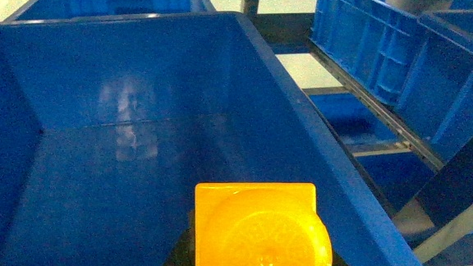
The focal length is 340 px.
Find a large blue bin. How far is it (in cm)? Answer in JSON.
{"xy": [435, 103], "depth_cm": 51.8}
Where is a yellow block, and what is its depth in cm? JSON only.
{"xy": [264, 253], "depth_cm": 6.4}
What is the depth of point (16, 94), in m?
0.479
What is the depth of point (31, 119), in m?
0.512
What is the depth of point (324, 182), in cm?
24.4
